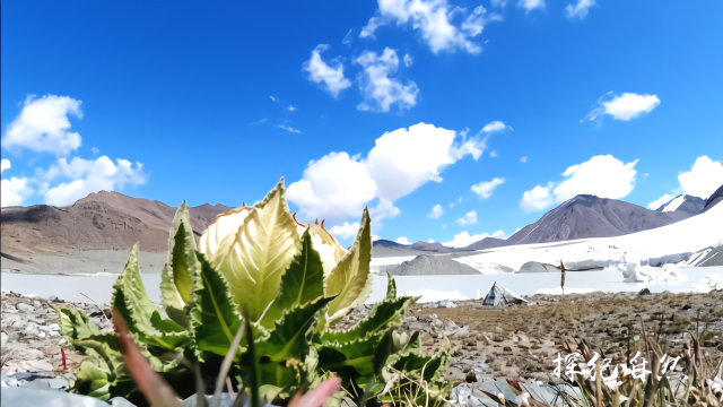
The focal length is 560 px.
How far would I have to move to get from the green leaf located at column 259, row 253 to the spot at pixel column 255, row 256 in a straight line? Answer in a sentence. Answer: The distance of the green leaf located at column 259, row 253 from the spot at pixel column 255, row 256 is about 0.3 centimetres.
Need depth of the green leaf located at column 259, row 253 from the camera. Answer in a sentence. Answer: From the lens, the green leaf located at column 259, row 253 is about 38.0 centimetres away.
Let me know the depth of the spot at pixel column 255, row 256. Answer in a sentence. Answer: Measured from the camera, the spot at pixel column 255, row 256 is 38.0 centimetres away.
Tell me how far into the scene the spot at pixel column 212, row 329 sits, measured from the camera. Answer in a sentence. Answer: The spot at pixel column 212, row 329 appears at a camera distance of 36.9 centimetres.
